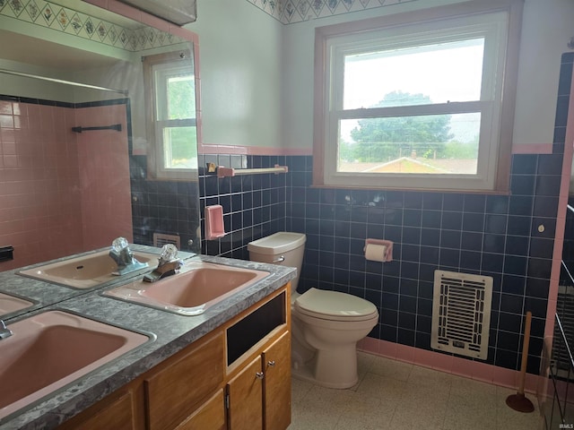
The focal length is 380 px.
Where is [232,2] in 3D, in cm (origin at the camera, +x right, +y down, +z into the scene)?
(-30, -118, 212)

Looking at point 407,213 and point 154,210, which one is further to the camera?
point 407,213

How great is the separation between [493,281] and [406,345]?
0.69m

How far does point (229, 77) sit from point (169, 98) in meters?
0.47

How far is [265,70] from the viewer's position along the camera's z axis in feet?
8.16

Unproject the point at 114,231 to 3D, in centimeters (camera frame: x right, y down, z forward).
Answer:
(-69, 7, 154)

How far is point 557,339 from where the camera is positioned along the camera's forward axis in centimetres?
143

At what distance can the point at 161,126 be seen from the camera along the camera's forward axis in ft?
5.77

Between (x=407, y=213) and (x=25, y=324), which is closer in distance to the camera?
(x=25, y=324)

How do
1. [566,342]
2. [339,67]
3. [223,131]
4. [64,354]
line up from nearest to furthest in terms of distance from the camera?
[64,354] < [566,342] < [223,131] < [339,67]

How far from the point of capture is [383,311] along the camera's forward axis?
2557mm

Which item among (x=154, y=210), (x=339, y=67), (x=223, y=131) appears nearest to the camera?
(x=154, y=210)

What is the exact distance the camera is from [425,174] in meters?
2.36

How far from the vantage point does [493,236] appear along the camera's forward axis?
220 centimetres

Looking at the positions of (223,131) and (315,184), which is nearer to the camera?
(223,131)

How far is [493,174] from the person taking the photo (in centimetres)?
218

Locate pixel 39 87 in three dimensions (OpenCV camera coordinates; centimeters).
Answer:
(-78, -40, 120)

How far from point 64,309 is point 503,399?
224cm

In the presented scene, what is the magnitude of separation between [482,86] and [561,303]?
51.4 inches

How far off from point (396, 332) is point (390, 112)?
1435 mm

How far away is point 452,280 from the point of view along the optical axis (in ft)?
7.63

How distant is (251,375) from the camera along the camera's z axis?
4.58 ft

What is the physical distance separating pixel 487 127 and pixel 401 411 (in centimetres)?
164
